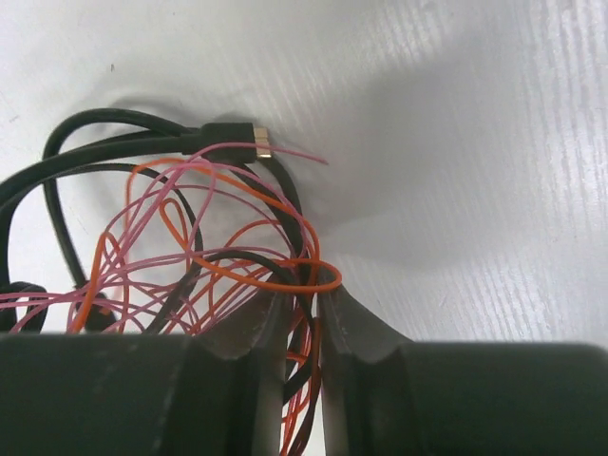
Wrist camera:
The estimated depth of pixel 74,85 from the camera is 172 millimetres.
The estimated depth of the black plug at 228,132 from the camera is 141 millimetres.
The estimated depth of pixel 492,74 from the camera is 110 millimetres.
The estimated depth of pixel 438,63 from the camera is 114 millimetres.
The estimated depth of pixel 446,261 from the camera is 145 millimetres.
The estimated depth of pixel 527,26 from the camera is 102 millimetres.
